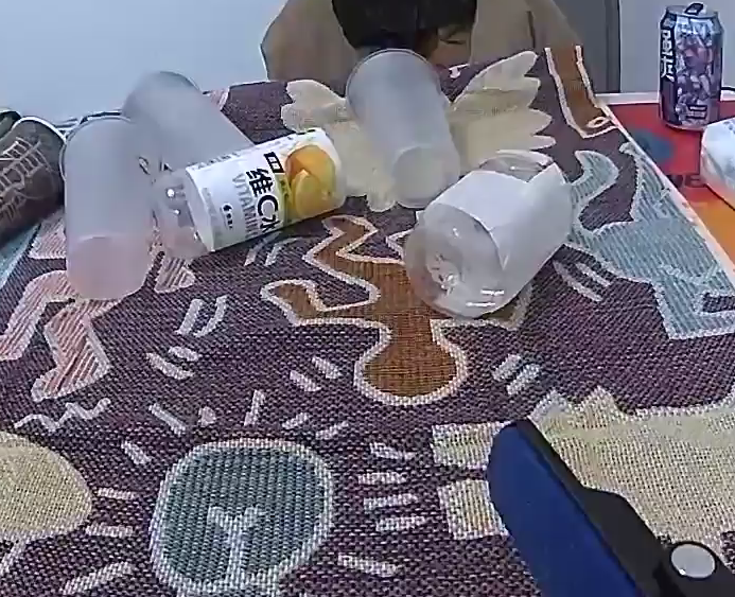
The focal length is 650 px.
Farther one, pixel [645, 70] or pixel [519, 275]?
pixel [645, 70]
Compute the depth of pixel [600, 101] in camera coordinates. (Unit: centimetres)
64 centimetres
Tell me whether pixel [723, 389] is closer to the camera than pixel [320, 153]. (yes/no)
yes
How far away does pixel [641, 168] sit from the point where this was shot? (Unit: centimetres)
49 centimetres
